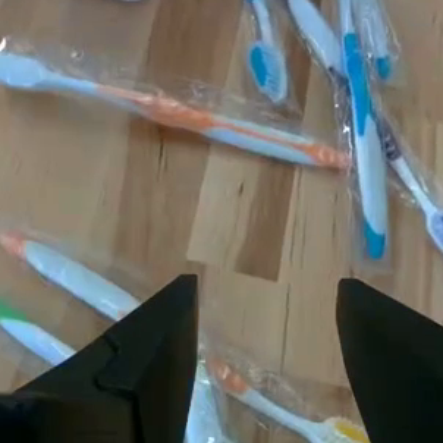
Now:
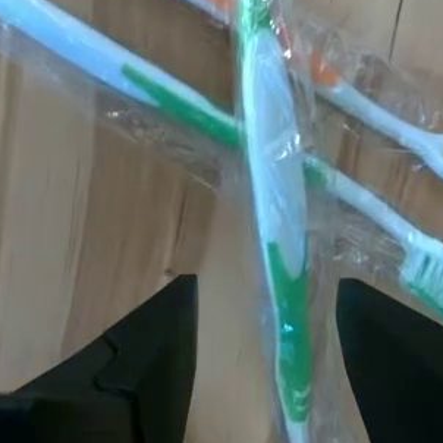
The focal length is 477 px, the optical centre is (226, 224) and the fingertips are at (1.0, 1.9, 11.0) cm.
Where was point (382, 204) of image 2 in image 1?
out of view
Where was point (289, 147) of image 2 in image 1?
[214, 439]
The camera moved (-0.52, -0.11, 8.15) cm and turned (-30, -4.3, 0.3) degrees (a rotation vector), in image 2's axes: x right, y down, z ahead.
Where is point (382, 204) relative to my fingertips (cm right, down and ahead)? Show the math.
In image 1: out of view, so can't triangulate
Estimated depth ≈ 13.7 cm
Right of the camera = (x - centre x) * depth / focal length = (382 - 226) * 13.7 / 477 = 4.5 cm
Down from the camera = (y - centre y) * depth / focal length = (204 - 224) * 13.7 / 477 = -0.6 cm
Offset = (right, down, depth) - fingertips = (4.5, -0.6, 13.7) - (1.0, 1.9, 11.0) = (3.5, -2.5, 2.7) cm
Between the fingers? no
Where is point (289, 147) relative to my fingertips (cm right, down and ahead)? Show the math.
In image 1: (214, 439)
Lens distortion: small
Without the rotation = (214, 439) rotated by (30, 4.3, -0.3) degrees = (251, 176)
Disparity in x = 251 - 289 = -38 px
Pixels from centre = 251 - 226 = 25 px
Depth = (focal length * move right - pixels from centre * move ahead) / disparity = (477 * (-0.52) - 25 * 8.15) / (-38) = (-248.04 - 203.75) / (-38) = -451.79 / (-38) = 11.9 cm
Right of the camera = (x - centre x) * depth / focal length = (289 - 226) * 11.9 / 477 = 1.6 cm
Down from the camera = (y - centre y) * depth / focal length = (147 - 224) * 11.9 / 477 = -1.9 cm
Offset = (right, down, depth) - fingertips = (1.6, -1.9, 11.9) - (1.0, 1.9, 11.0) = (0.6, -3.8, 0.9) cm
Between the fingers? no
